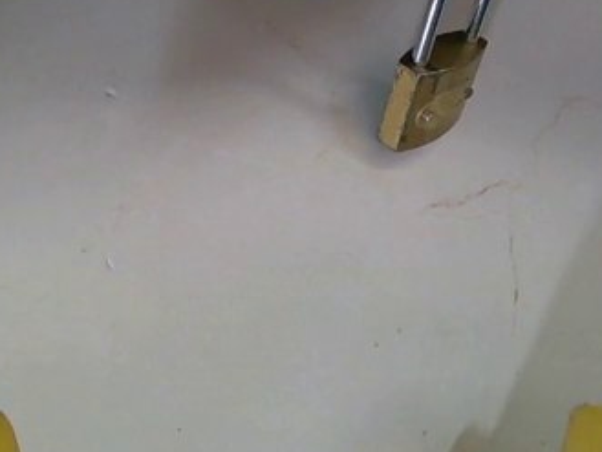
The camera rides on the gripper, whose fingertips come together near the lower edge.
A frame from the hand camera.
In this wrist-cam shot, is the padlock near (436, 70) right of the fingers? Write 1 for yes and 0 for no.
1
